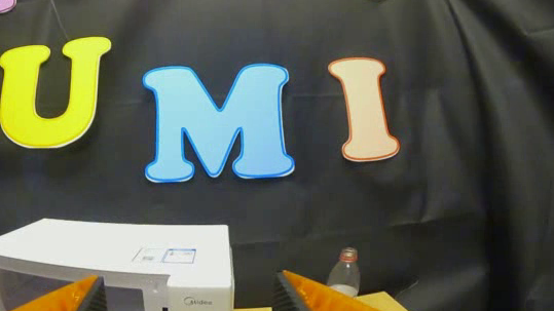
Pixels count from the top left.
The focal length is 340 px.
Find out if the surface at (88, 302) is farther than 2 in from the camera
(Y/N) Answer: Y
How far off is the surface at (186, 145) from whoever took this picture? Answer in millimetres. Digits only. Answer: 735
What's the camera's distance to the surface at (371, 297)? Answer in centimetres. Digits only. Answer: 75.7
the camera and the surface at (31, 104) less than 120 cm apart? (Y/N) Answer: Y
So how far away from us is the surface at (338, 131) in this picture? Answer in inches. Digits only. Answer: 31.7
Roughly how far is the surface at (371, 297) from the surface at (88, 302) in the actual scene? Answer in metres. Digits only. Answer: 0.802
